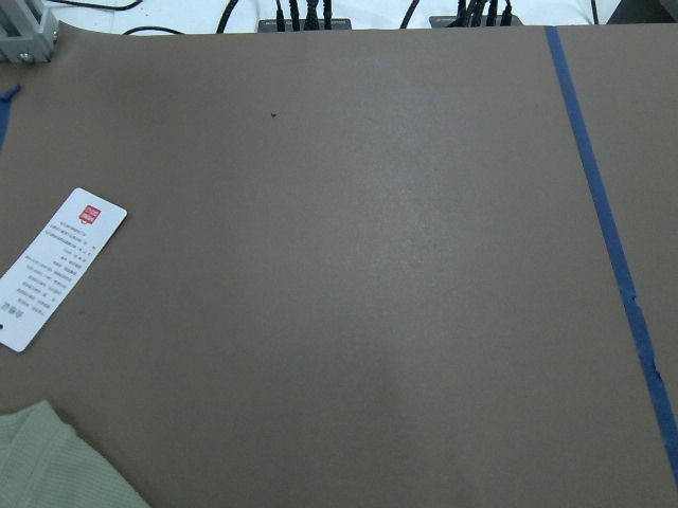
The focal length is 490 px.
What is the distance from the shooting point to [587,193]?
32.7 cm

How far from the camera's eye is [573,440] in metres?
0.26

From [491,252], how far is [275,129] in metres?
0.17

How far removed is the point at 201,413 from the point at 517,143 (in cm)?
26.7

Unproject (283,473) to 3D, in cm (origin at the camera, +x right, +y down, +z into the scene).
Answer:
(-2.9, 11.4, 25.1)

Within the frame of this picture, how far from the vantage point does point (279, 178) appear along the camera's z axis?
322 mm

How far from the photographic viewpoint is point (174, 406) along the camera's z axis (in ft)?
0.86

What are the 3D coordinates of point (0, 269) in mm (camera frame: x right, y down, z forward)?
(-202, 10, 290)

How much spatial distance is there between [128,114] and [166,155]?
4.5 cm

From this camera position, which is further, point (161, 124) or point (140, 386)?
point (161, 124)

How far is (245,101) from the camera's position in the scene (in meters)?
0.35

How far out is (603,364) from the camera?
0.28m

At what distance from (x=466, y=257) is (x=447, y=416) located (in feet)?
0.32

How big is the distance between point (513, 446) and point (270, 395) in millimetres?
133

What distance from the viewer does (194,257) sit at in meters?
0.30

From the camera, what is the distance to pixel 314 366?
273mm

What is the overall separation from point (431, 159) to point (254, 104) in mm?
130

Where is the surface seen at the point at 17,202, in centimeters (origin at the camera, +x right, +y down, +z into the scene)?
(-20.4, -3.1, 30.8)

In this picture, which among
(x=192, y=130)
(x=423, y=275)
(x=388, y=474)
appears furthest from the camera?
(x=192, y=130)

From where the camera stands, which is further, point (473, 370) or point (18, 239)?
point (18, 239)

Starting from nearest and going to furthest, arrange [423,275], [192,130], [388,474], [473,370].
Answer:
1. [388,474]
2. [473,370]
3. [423,275]
4. [192,130]

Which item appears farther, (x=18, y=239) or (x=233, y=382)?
(x=18, y=239)

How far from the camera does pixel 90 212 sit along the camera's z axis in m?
0.31
